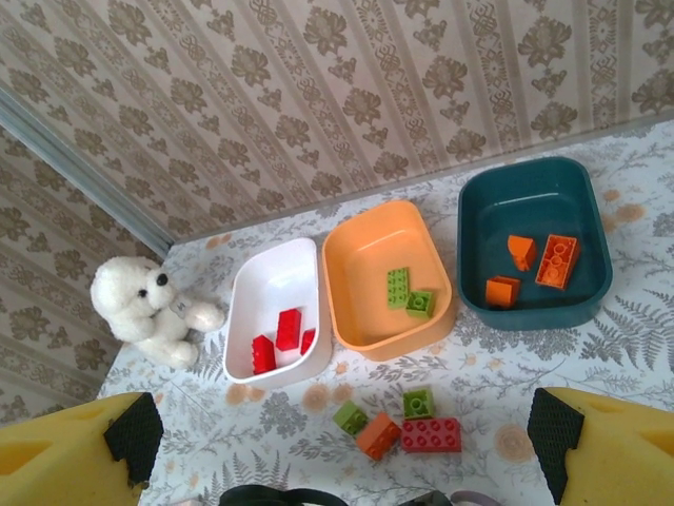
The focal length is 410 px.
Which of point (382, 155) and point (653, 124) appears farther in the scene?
point (382, 155)

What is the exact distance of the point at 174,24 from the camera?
0.632m

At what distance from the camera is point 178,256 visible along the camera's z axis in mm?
983

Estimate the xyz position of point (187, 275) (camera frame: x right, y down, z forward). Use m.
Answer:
(-0.340, 0.051, 0.916)

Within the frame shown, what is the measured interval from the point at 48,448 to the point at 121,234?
103.8cm

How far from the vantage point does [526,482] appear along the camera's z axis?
1.333ft

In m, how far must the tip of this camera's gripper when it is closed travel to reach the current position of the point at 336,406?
0.490

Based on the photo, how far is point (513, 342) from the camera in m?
0.498

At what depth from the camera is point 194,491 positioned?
0.570 metres

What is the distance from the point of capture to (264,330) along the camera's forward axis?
69.6cm

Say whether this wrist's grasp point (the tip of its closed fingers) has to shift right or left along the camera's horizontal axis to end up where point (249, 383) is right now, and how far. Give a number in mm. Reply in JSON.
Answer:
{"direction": "left", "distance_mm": 127}

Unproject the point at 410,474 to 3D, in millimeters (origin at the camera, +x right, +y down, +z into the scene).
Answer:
(79, 249, 458)

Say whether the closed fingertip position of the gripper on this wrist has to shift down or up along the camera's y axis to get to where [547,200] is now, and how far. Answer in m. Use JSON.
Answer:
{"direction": "up", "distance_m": 0.111}

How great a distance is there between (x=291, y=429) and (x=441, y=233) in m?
0.369

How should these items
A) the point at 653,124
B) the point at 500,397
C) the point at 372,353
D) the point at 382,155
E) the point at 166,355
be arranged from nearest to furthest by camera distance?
the point at 500,397 < the point at 372,353 < the point at 653,124 < the point at 166,355 < the point at 382,155

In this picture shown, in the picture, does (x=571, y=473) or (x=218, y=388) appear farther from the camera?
(x=218, y=388)

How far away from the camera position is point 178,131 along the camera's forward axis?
796 millimetres

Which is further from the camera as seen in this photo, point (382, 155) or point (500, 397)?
point (382, 155)

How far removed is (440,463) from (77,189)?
35.81 inches

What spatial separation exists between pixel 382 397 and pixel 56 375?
0.676 m

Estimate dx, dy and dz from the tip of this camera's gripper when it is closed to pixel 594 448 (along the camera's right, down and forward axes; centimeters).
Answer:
(4.4, -0.1, -2.1)

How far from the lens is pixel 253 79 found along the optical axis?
68.6 centimetres

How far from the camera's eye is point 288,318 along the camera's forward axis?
66.0 centimetres

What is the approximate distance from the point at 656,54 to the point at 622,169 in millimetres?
162

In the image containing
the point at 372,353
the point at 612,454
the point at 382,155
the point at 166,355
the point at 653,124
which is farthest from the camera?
the point at 382,155

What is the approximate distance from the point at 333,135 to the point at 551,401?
0.711 metres

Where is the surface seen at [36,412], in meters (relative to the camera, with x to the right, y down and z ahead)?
(-0.570, 0.300, 0.762)
